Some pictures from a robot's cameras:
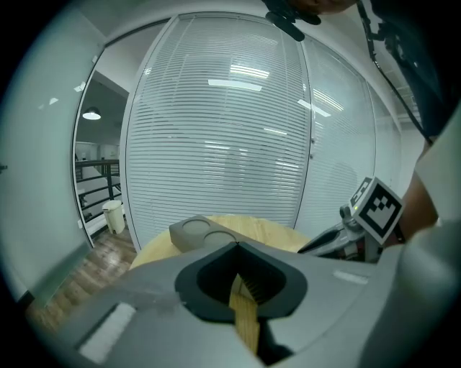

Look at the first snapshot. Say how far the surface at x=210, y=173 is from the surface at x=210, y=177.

2.7 centimeters

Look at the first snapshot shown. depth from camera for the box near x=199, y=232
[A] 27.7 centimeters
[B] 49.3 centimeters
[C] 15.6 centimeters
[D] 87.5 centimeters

A

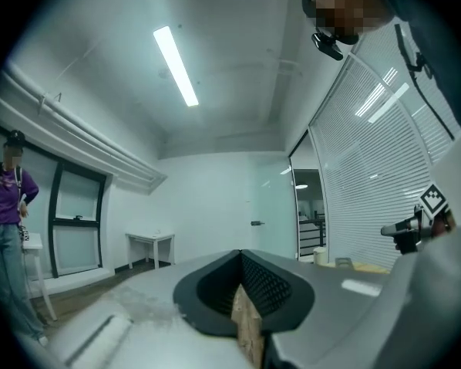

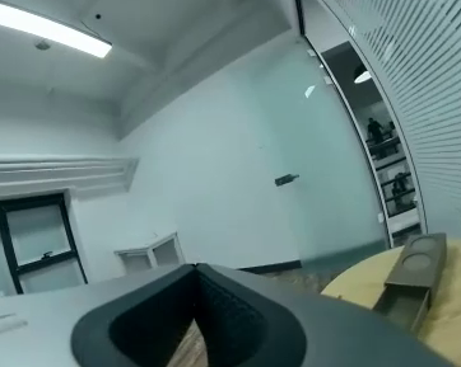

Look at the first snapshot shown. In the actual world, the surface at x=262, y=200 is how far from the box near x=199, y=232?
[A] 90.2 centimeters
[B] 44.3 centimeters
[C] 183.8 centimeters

B

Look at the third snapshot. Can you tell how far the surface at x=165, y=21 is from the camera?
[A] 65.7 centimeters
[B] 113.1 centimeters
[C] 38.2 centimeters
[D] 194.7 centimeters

D

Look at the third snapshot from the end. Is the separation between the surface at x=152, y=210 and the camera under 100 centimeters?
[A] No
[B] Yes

B

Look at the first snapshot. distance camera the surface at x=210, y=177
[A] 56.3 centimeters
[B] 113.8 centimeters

A

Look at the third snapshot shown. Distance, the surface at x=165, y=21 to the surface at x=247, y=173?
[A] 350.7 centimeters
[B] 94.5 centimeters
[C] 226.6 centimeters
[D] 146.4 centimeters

C

